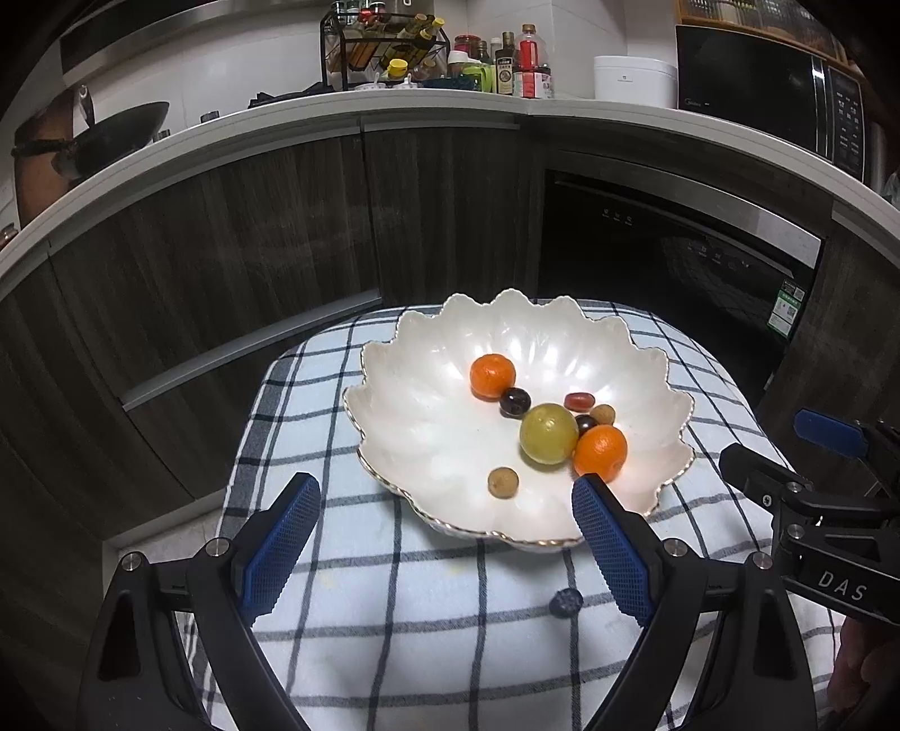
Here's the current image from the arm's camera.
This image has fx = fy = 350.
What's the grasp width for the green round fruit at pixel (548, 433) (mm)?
45 millimetres
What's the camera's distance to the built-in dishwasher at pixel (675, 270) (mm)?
493 millimetres
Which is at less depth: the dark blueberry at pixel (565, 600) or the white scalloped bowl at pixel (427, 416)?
The dark blueberry
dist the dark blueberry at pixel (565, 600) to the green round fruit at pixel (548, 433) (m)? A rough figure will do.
0.12 metres
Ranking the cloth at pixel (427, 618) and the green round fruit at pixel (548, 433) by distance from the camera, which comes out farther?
The green round fruit
